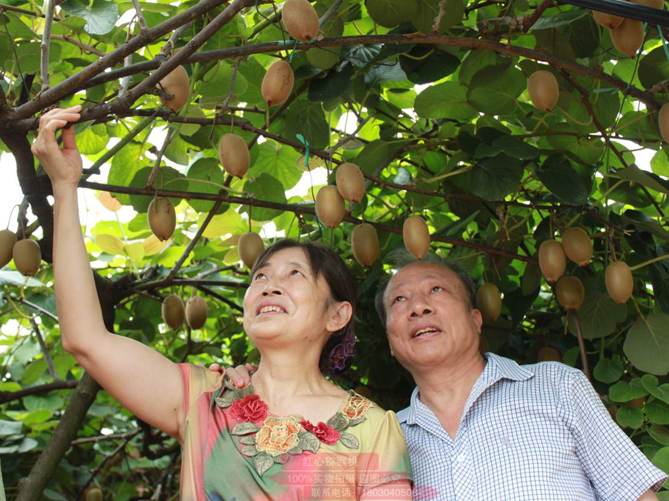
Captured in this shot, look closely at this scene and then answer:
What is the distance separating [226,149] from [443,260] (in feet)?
2.07

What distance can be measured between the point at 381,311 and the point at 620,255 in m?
0.58

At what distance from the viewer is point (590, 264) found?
2191mm

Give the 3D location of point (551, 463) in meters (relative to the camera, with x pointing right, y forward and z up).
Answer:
(0.40, 1.55, -0.39)

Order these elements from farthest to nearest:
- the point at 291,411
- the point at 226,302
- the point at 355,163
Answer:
1. the point at 226,302
2. the point at 355,163
3. the point at 291,411

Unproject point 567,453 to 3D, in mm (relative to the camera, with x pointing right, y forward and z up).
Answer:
(439, 1584, -381)

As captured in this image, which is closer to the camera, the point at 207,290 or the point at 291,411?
the point at 291,411

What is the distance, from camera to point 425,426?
168cm

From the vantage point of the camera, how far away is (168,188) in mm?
1907

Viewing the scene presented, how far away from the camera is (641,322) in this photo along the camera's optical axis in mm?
1946

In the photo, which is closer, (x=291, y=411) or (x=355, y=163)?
(x=291, y=411)

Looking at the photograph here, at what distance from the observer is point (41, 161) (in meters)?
1.24

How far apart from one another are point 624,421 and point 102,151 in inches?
61.4

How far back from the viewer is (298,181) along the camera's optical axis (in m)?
2.33

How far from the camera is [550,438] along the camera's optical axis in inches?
62.4

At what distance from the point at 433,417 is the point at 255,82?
86 centimetres

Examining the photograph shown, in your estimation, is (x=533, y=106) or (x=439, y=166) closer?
(x=533, y=106)

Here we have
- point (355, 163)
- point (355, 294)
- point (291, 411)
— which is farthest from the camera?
point (355, 163)

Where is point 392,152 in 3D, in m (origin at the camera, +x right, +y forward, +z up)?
(0.14, 1.99, 0.23)

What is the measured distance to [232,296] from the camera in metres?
2.66

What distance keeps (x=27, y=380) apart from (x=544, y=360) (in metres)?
1.63

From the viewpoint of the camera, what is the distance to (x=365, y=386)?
7.90ft

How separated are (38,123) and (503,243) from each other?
1201 millimetres
